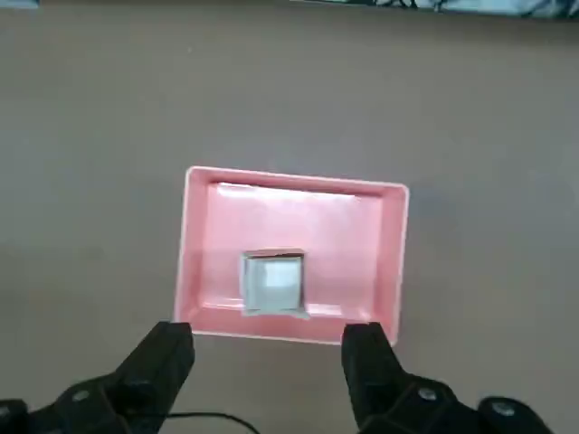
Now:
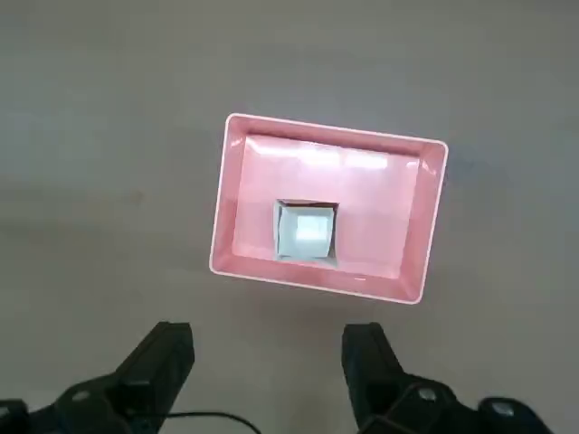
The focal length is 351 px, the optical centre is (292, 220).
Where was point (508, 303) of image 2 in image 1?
[481, 337]
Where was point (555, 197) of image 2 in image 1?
[511, 230]
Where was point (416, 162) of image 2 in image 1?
[380, 204]
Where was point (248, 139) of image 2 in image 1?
[210, 189]
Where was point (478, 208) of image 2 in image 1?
[442, 245]
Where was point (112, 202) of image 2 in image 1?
[67, 261]
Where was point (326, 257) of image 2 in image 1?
[296, 308]
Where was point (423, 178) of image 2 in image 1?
[388, 220]
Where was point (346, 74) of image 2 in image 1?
[306, 122]
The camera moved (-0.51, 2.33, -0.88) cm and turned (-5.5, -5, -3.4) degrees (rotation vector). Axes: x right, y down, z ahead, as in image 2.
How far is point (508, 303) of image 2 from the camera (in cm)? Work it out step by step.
In image 1: (481, 337)
Lens distortion: small
With the camera's turn undone = (481, 337) rotated by (5.5, 5, 3.4) degrees = (510, 318)
Disparity in y = 318 - 303 = 15 px
Pixels from centre = 318 - 220 = 98 px
Depth = (focal length × move down - pixels from centre × move ahead) / disparity = (351 × 2.33 - 98 × (-0.88)) / 15 = (817.83 - (-86.24)) / 15 = 904.07 / 15 = 60.3 cm
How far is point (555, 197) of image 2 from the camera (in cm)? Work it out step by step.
In image 1: (511, 230)
Lens distortion: small
With the camera's turn undone = (511, 230) rotated by (5.5, 5, 3.4) degrees = (556, 211)
Disparity in y = 211 - 197 = 14 px
Pixels from centre = 211 - 220 = -9 px
Depth = (focal length × move down - pixels from centre × move ahead) / disparity = (351 × 2.33 - (-9) × (-0.88)) / 14 = (817.83 - 7.92) / 14 = 809.91 / 14 = 57.9 cm
